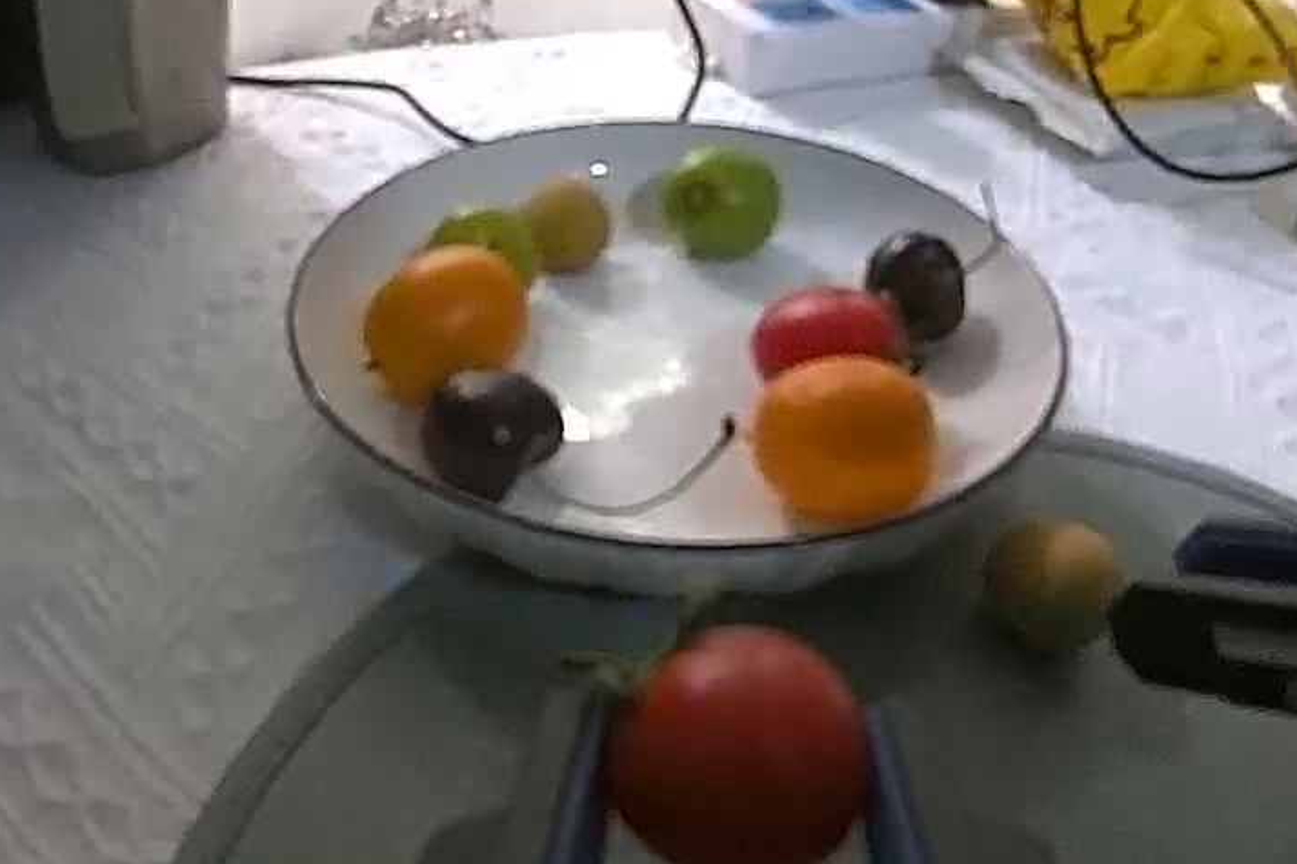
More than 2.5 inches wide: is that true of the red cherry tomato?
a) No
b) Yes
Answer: a
